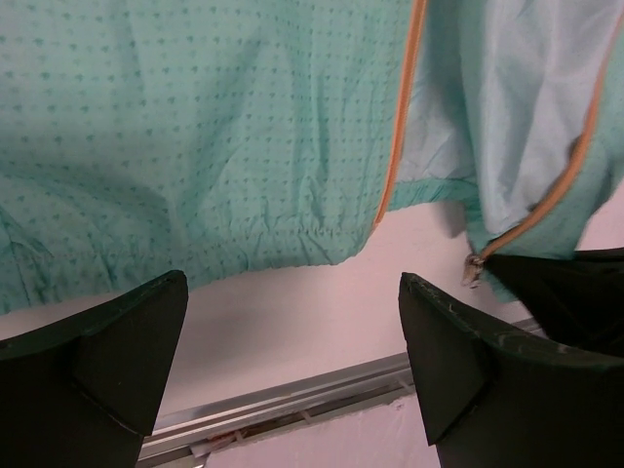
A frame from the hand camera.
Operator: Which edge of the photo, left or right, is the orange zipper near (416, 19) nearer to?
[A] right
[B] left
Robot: [A]
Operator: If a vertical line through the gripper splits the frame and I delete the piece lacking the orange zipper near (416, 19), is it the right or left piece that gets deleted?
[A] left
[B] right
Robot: [A]
